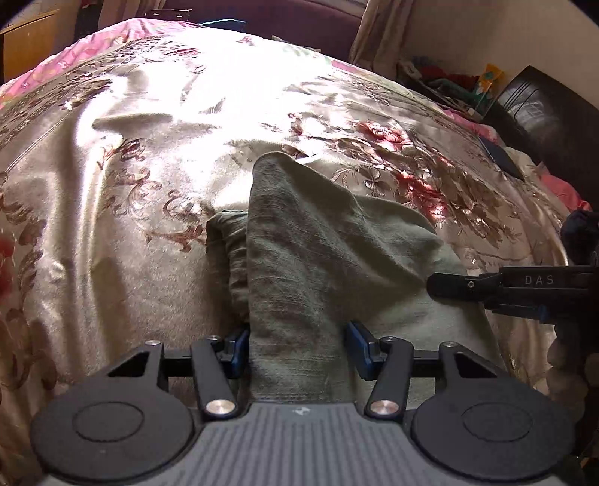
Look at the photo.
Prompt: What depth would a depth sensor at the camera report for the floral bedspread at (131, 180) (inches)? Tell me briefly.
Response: Depth: 7.3 in.

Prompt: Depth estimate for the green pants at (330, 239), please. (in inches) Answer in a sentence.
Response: Its depth is about 5.9 in.

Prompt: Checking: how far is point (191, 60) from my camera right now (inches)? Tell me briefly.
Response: Estimated at 16.3 in.

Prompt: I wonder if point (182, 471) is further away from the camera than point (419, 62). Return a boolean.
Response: False

